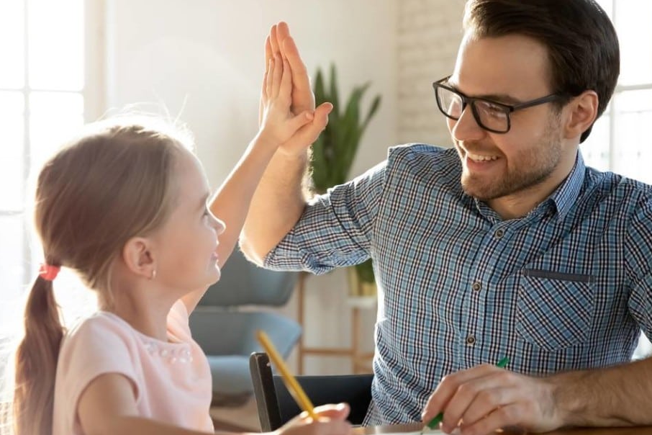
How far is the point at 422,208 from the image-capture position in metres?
2.17

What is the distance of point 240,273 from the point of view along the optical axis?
5067 mm

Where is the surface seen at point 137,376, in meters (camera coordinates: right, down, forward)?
(-0.25, 0.21, 1.33)

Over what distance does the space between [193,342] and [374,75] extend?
174 inches

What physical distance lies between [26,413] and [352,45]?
460 cm

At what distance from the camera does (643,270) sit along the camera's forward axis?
1.88 meters

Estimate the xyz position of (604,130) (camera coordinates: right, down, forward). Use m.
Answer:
(1.25, -0.39, 4.46)

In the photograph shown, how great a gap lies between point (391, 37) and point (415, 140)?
66cm

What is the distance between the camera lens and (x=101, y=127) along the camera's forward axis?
4.79ft

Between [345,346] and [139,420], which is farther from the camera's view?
[345,346]

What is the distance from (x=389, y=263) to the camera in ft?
7.17

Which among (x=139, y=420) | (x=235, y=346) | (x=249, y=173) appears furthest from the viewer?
(x=235, y=346)

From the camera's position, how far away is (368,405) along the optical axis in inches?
85.6

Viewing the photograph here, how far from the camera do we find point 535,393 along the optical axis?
56.9 inches

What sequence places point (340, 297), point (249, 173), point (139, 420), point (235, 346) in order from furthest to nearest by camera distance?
point (340, 297)
point (235, 346)
point (249, 173)
point (139, 420)

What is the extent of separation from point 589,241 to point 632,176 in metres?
2.47

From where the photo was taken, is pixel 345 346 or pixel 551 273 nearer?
pixel 551 273

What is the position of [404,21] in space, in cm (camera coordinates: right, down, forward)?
(45, -113, 582)

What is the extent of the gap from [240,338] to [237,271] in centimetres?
39

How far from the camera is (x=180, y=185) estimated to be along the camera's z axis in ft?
4.74

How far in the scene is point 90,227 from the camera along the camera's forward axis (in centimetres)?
139

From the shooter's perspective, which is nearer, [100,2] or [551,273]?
[551,273]

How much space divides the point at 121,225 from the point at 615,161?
11.1ft
